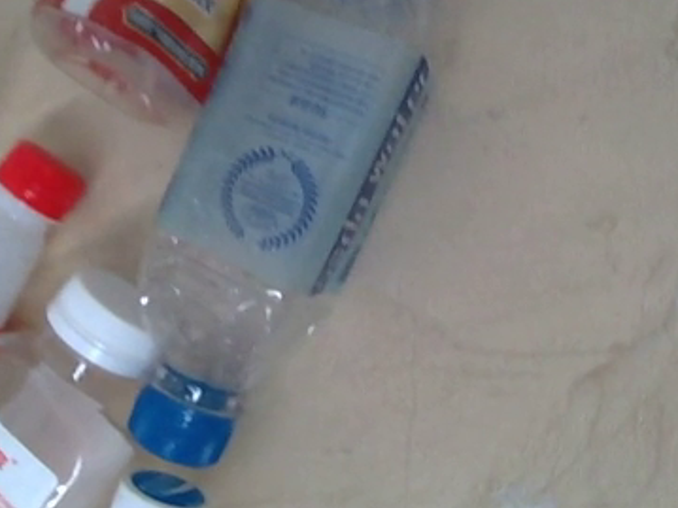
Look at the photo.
Measured across, the blue label @ (288,161) comes to 2.3 inches.
The blue label @ (288,161) sits 8.2 inches from the camera.
